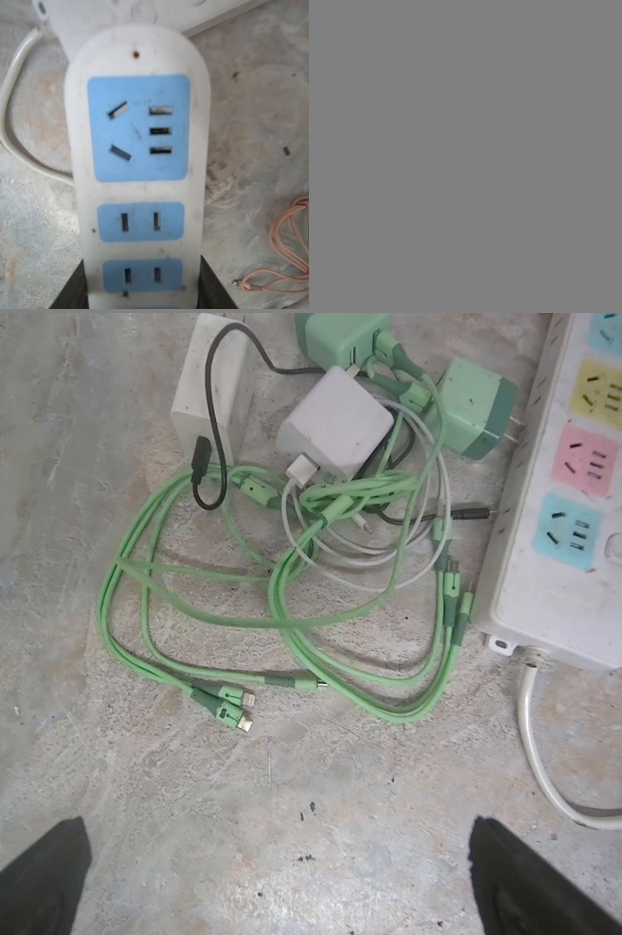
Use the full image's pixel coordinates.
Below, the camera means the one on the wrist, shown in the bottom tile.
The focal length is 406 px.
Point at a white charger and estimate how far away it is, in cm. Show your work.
Pixel: (335, 425)
Edge pixels: (310, 458), (367, 390)
Apparent span = sqrt((367 - 310)^2 + (458 - 390)^2) = 89 px
True span: about 5.3 cm
Distance from the camera = focal length * true span / apparent span = 406 * 5.3 / 89 = 24.2 cm
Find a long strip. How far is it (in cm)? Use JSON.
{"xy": [598, 440], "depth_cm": 23.8}
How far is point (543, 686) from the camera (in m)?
0.250
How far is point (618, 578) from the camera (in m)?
0.227
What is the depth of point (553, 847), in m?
0.238
